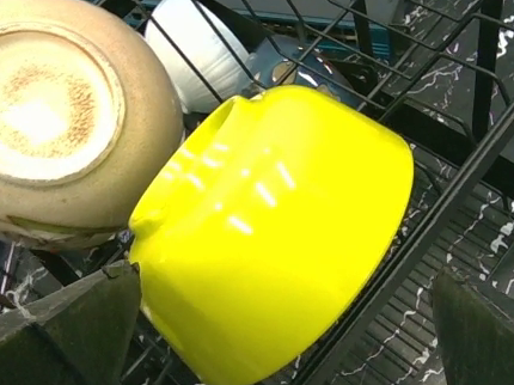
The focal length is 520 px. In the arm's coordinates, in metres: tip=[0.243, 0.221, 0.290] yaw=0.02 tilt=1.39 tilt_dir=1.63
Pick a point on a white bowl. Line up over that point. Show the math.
White bowl: pixel (228, 81)
Going straight down, the gripper lands at: (281, 273)
Error right in the picture ≈ -0.085 m
Error up in the picture ≈ 0.231 m
Picture right, in the arm's axes = (cos(yaw), sin(yaw)) = (cos(0.02), sin(0.02)) = (1.000, 0.020)
Picture up, in the arm's axes = (-sin(yaw), cos(yaw)) = (-0.020, 1.000)
Move = error right · picture right + error up · picture up = -0.085 · (1.000, 0.020) + 0.231 · (-0.020, 1.000) = (-0.090, 0.229) m
New position = tip + move = (0.243, 0.221) + (-0.090, 0.229) = (0.153, 0.450) m
Length of the move = √((-0.090)² + 0.229²) = 0.246 m
Lined up before the move (within 0.02 m)? 0.246 ≥ 0.02, so no
